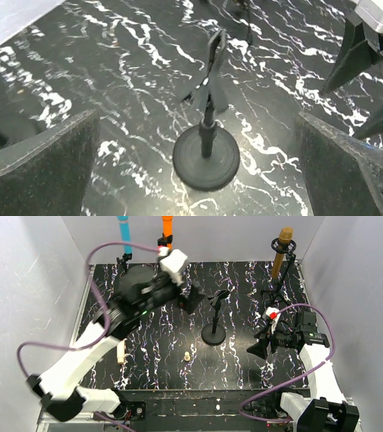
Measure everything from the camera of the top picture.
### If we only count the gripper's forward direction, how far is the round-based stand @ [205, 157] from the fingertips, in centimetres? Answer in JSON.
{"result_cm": 16.1}

